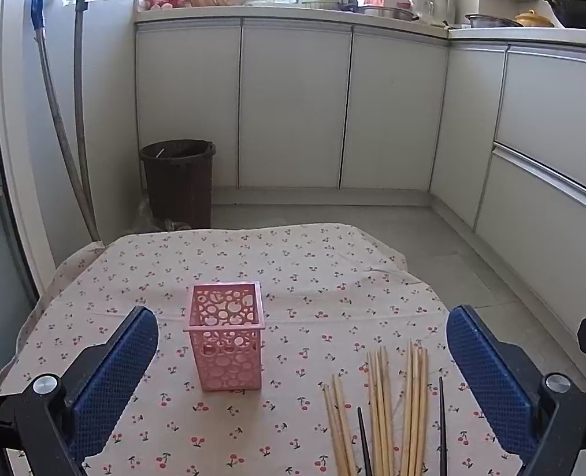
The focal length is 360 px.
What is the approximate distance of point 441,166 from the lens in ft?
4.386

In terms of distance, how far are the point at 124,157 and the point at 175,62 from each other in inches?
15.31

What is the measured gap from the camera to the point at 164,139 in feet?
4.132

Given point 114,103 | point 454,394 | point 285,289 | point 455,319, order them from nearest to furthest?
1. point 455,319
2. point 454,394
3. point 285,289
4. point 114,103

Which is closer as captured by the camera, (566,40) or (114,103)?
(566,40)

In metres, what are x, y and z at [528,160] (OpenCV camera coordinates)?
(0.651, -0.202, 0.814)

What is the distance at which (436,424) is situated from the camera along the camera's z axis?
0.326 m

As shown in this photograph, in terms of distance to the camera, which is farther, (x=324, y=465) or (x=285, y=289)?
(x=285, y=289)

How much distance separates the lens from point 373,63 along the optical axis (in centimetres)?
118.3

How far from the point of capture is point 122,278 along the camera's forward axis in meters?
0.536

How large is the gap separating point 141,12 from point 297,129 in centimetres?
74.7

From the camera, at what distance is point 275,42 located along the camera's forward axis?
1123 mm

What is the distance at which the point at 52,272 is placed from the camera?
51.9 cm

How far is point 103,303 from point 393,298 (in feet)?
1.448

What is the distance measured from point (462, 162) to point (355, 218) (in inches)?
18.62

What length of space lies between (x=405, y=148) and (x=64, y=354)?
4.390ft

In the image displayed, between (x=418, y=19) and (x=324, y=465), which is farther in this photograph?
(x=418, y=19)

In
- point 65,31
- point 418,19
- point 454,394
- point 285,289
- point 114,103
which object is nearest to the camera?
point 454,394

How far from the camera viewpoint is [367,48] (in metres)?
1.155

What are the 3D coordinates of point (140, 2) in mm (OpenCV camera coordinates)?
(-571, -848, 1007)

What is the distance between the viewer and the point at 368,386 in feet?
1.248

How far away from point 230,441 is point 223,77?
117.2cm

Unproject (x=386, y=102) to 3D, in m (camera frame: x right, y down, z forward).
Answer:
(0.359, -0.515, 1.261)
